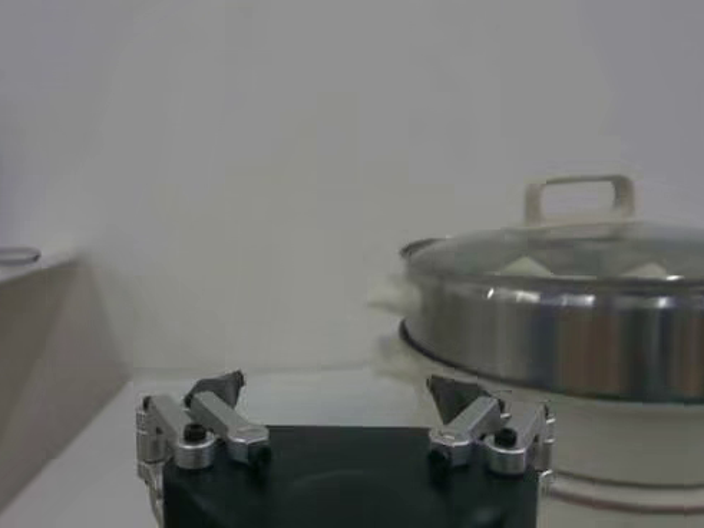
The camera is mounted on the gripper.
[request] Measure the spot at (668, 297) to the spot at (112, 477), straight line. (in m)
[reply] 0.496 metres
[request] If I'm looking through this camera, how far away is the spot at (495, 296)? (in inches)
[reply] 12.5 inches
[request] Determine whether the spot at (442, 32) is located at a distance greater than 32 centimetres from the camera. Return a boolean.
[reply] true
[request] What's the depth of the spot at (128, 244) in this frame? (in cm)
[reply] 69.5 centimetres
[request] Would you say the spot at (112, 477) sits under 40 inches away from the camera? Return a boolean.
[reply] true
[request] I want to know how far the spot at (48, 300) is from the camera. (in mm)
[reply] 695 millimetres
